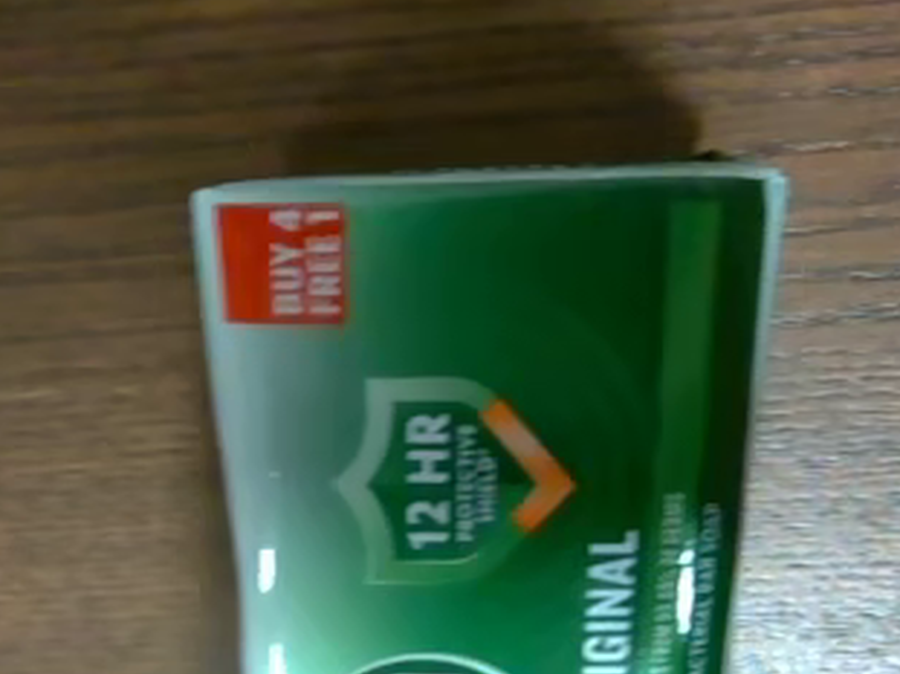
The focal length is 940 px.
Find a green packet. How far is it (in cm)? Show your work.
Location: (484, 331)
Endpoints: (235, 545), (736, 545)
Size in pixels = 736 − 235 = 501 px
True size ≈ 5.1 cm
Distance from the camera = focal length × true size / size in pixels = 940 × 5.1 / 501 = 9.6 cm
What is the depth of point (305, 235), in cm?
8.9
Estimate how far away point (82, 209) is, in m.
0.117
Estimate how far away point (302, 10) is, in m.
0.109
